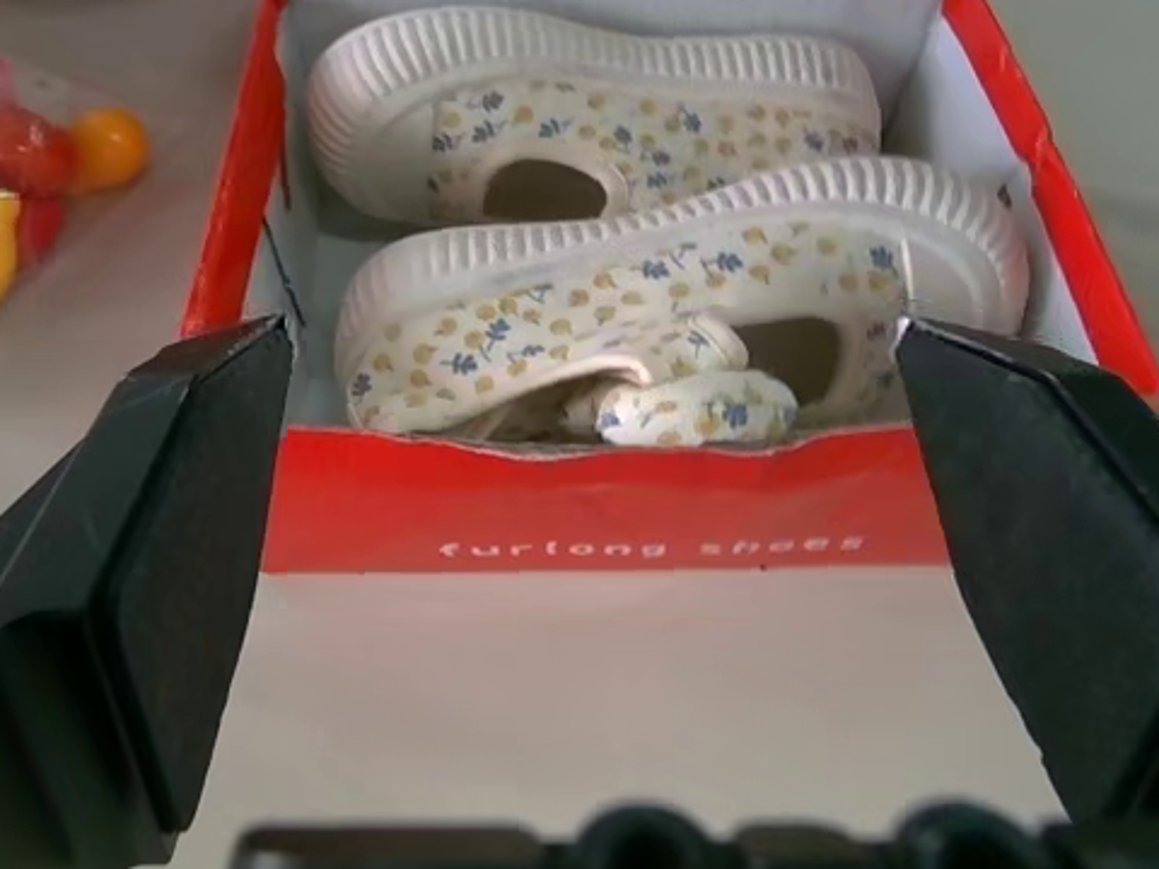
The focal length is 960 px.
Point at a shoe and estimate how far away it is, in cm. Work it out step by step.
Location: (452, 114)
Edges: (307, 115), (877, 115)
Span in pixels = 877 - 307 = 570 px
Physical span ≈ 14.9 cm
Distance = focal length · physical span / span in pixels = 960 · 14.9 / 570 = 25.1 cm
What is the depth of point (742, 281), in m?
0.208
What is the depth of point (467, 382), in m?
0.206
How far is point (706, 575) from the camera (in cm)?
21.7
